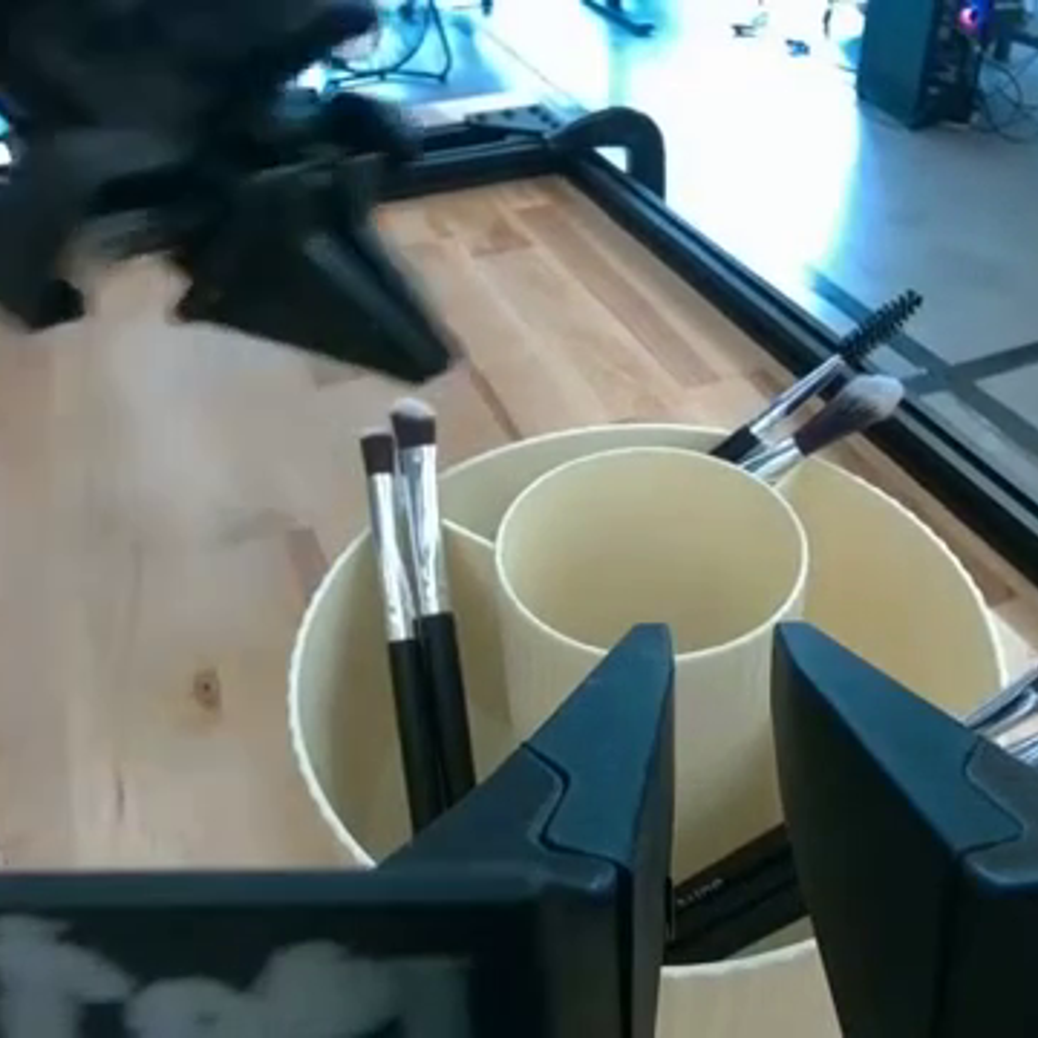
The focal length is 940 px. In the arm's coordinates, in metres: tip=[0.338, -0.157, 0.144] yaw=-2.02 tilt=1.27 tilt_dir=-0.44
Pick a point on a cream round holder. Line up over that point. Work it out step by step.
Cream round holder: pixel (889, 589)
Where the gripper would land: (721, 968)
Error right in the picture ~ 0.047 m
Error up in the picture ~ 0.096 m
Picture right, in the arm's axes = (cos(yaw), sin(yaw)) = (cos(-2.02), sin(-2.02)) = (-0.434, -0.901)
Picture up, in the arm's axes = (-sin(yaw), cos(yaw)) = (0.901, -0.434)
Move = error right * picture right + error up * picture up = 0.047 * (-0.434, -0.901) + 0.096 * (0.901, -0.434) = (0.066, -0.084) m
New position = tip + move = (0.338, -0.157) + (0.066, -0.084) = (0.404, -0.241) m
Length of the move = sqrt(0.066**2 + (-0.084)**2) = 0.107 m
Lined up to begin with (within 0.02 m)? 0.107 >= 0.02, so no
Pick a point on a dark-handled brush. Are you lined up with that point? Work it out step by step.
Dark-handled brush: pixel (428, 774)
Where the gripper would land: (721, 968)
Error right in the picture ~ -0.058 m
Error up in the picture ~ 0.044 m
Picture right, in the arm's axes = (cos(yaw), sin(yaw)) = (cos(-2.02), sin(-2.02)) = (-0.434, -0.901)
Picture up, in the arm's axes = (-sin(yaw), cos(yaw)) = (0.901, -0.434)
Move = error right * picture right + error up * picture up = -0.058 * (-0.434, -0.901) + 0.044 * (0.901, -0.434) = (0.065, 0.033) m
New position = tip + move = (0.338, -0.157) + (0.065, 0.033) = (0.403, -0.124) m
Length of the move = sqrt(0.065**2 + 0.033**2) = 0.073 m
Lined up (within 0.02 m)? 0.073 >= 0.02, so no
